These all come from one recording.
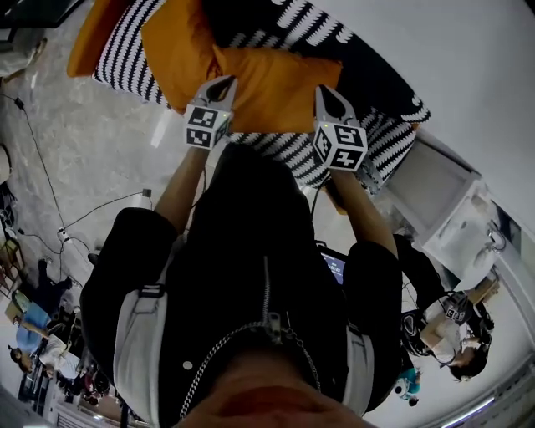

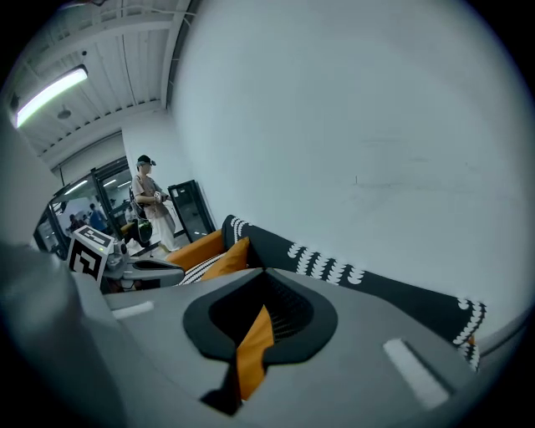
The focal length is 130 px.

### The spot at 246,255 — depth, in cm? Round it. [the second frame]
72

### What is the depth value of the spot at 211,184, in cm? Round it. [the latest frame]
132

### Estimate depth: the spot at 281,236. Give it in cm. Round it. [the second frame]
66

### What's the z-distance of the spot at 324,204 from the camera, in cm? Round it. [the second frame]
40

